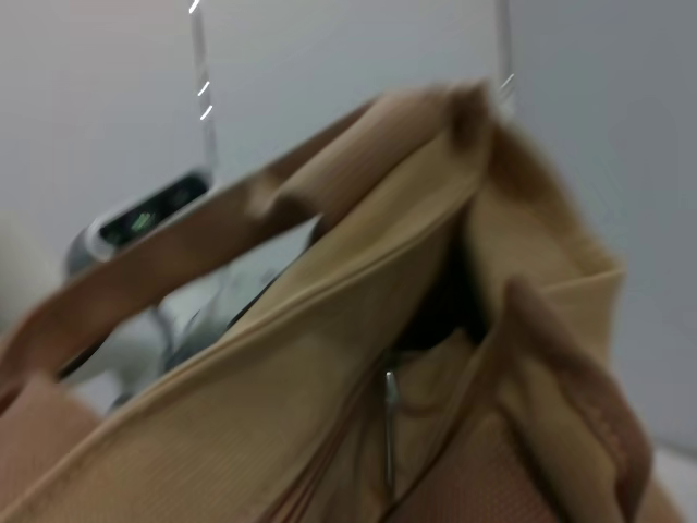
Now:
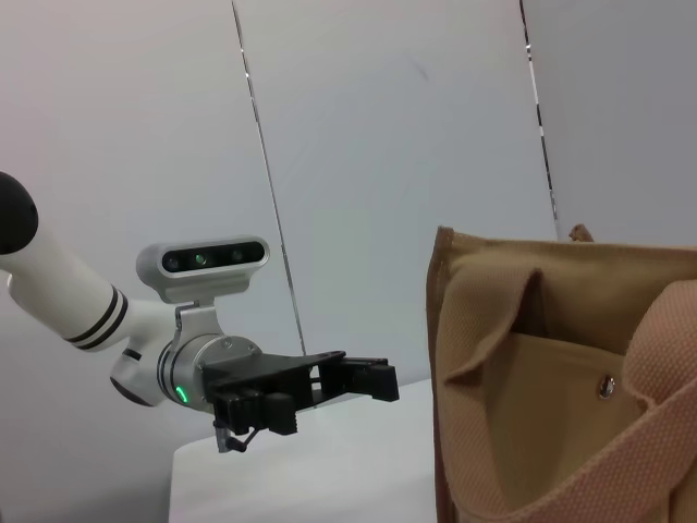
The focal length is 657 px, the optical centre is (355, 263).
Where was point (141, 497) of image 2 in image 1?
out of view
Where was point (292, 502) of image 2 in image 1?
out of view
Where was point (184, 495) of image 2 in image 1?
out of view
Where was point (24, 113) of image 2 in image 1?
out of view
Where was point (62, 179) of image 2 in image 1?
out of view
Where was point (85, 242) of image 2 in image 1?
out of view
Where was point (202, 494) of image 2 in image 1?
out of view
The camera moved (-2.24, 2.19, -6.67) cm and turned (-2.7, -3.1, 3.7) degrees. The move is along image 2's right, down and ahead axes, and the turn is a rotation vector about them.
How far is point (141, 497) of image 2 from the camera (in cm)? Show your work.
In image 1: out of view, so can't triangulate
Depth by eye ≈ 85.9 cm
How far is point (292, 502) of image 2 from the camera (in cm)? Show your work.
In image 1: out of view, so can't triangulate
Depth by eye ≈ 68.0 cm
